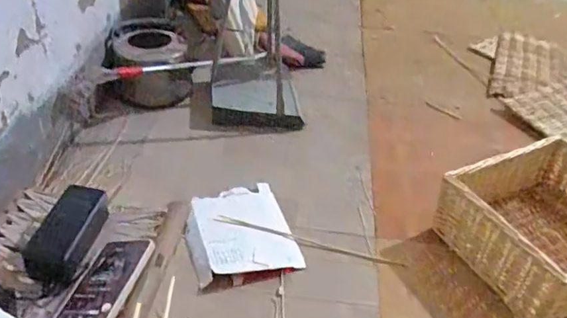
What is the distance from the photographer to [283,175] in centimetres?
151.9

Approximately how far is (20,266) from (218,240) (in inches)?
18.33

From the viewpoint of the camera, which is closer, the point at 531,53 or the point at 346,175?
the point at 346,175

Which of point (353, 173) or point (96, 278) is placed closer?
point (96, 278)

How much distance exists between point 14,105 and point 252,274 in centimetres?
60.2

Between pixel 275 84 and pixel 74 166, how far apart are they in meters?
0.710

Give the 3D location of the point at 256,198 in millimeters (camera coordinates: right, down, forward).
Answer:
(-65, 94, 1266)

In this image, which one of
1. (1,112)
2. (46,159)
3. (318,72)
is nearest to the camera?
(1,112)

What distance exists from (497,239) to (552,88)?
105.5 cm

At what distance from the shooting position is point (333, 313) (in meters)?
1.048

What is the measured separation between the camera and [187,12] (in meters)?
1.923

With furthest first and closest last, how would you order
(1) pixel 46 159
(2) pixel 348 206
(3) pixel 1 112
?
(2) pixel 348 206, (1) pixel 46 159, (3) pixel 1 112

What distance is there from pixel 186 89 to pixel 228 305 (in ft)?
2.594

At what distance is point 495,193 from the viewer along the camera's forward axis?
1334mm

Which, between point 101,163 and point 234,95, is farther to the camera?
point 234,95

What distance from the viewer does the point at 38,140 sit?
1223 mm

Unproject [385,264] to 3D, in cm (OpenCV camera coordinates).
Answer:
(22.8, 23.7, 116.3)

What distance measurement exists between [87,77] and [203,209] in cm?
45.4

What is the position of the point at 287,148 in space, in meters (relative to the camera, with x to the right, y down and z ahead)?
(0.012, -0.030, 1.521)

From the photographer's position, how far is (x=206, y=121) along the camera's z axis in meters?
1.571

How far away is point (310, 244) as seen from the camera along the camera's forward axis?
1182 millimetres

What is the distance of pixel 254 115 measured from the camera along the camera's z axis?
1574mm

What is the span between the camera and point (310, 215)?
1.513 m
